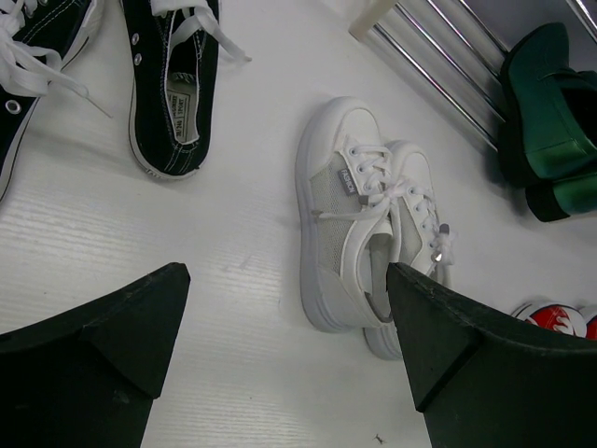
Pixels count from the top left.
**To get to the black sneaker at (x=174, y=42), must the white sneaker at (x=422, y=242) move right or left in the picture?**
left

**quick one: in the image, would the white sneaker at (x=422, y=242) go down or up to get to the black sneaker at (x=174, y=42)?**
up

